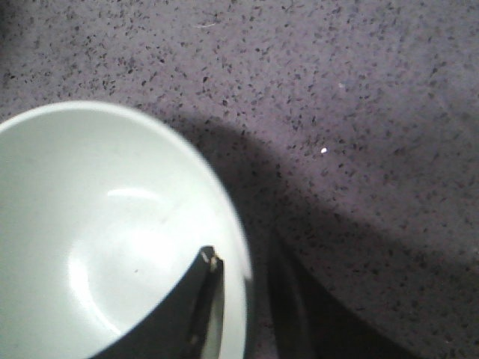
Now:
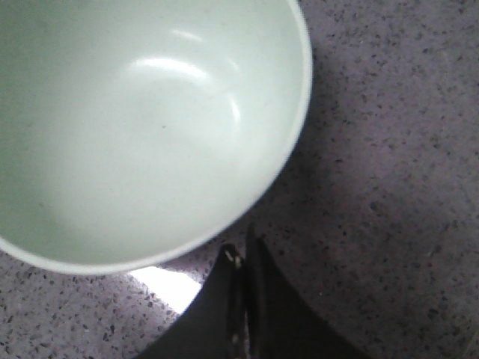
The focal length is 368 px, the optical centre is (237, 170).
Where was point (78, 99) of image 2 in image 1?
[45, 275]
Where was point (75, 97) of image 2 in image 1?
[42, 275]
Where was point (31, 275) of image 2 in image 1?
out of view
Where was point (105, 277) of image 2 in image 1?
out of view
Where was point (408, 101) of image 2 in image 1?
[386, 215]
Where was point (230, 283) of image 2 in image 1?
on the gripper
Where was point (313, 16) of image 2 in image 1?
[269, 127]
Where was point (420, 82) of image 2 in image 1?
[397, 191]
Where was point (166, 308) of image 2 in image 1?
out of view
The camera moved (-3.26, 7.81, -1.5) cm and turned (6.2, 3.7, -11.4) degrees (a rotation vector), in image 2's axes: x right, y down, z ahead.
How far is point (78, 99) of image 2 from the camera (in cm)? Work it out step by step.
In image 1: (45, 275)
Lens distortion: small
Corrected for the turn = (45, 275) rotated by (-6.2, -3.7, 11.4) degrees = (-16, 278)
Shift in y = 278 − 99 = 179 px
Pixels from centre = 278 − 170 = 108 px
Depth = (focal length × move down − pixels from centre × move ahead) ÷ shift = (368 × 7.81 − 108 × (-1.5)) ÷ 179 = (2874.08 − (-162)) ÷ 179 = 3036.08 ÷ 179 = 17.0 cm
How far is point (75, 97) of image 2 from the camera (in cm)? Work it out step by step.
In image 1: (42, 275)
Lens distortion: small
Corrected for the turn = (42, 275) rotated by (-6.2, -3.7, 11.4) degrees = (-19, 278)
Shift in y = 278 − 97 = 181 px
Pixels from centre = 278 − 170 = 108 px
Depth = (focal length × move down − pixels from centre × move ahead) ÷ shift = (368 × 7.81 − 108 × (-1.5)) ÷ 181 = (2874.08 − (-162)) ÷ 181 = 3036.08 ÷ 181 = 16.8 cm
